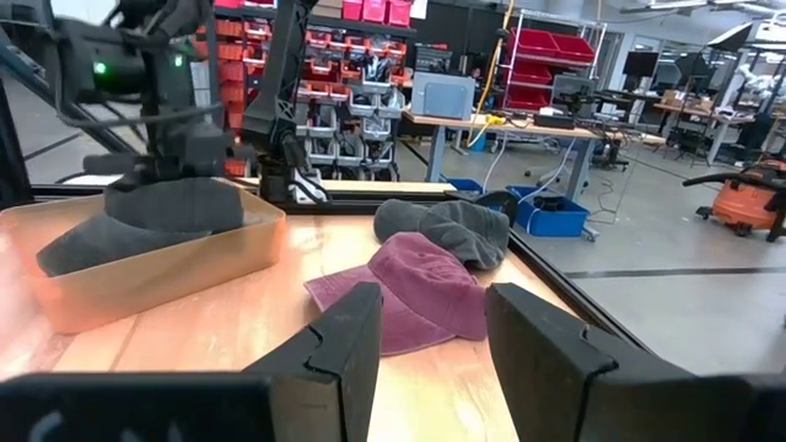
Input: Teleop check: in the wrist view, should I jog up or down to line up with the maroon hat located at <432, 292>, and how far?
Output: 15.4 cm down
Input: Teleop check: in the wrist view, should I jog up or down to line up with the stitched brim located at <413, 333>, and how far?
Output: 18.6 cm down
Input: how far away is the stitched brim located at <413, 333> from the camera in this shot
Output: Approx. 39.6 cm
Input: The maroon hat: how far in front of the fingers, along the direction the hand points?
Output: Approx. 26.0 cm
